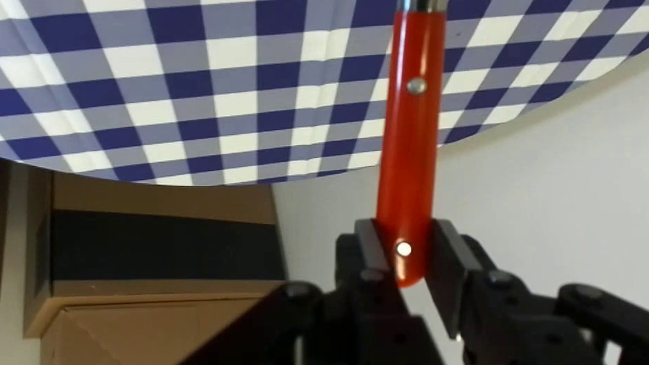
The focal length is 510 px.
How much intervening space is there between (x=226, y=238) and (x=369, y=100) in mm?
735

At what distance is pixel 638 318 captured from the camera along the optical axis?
0.378 ft

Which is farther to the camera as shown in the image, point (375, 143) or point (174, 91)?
point (375, 143)

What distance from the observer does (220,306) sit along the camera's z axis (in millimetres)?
1178

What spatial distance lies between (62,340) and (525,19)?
963 mm

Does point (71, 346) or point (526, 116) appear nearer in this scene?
point (526, 116)

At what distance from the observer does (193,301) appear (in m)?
1.144

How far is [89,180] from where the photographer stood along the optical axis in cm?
107.9

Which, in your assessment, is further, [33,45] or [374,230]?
[33,45]

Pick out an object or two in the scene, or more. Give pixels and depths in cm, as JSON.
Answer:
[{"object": "checked cloth", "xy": [141, 61], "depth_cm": 45.8}, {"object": "spoon", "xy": [408, 118], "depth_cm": 15.4}]

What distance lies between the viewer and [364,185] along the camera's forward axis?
107.0cm

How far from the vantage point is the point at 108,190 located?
109.8 cm

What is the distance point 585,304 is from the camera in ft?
0.389

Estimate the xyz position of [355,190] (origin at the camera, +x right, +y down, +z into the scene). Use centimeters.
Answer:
(6.5, 1.8, 109.4)

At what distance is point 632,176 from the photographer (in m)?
0.670

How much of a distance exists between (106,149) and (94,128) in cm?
4.2

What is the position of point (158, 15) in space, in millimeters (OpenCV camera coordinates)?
(-135, -136, 415)

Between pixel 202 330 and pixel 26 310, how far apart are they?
38.5cm
